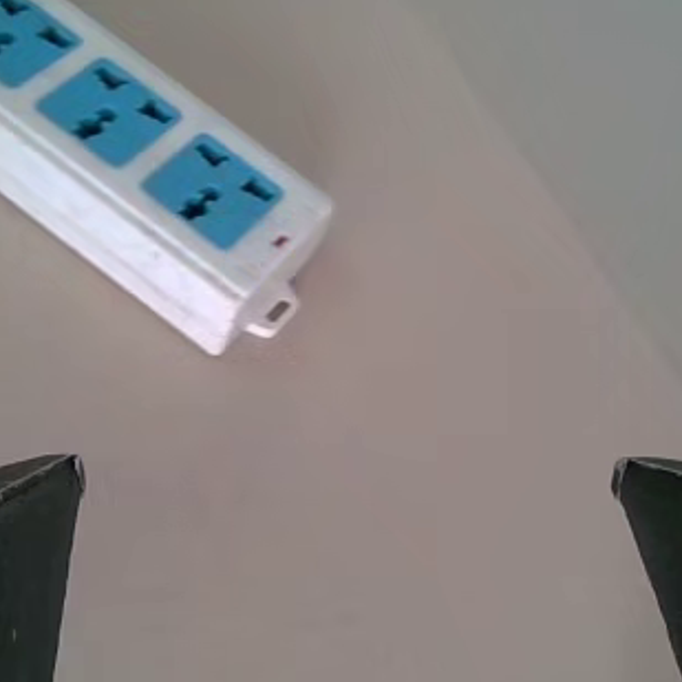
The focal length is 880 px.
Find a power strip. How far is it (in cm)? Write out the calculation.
Position in the image: (3, 73)
Edges: (4, 194), (120, 41)
Span in pixels = √((120 − 4)² + (194 − 41)²) = 192 px
True span ≈ 6.4 cm
Depth = focal length × true span ÷ span in pixels = 880 × 6.4 ÷ 192 = 29.3 cm
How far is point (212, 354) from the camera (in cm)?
28.7
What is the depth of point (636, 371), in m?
0.356
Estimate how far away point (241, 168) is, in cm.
28.6
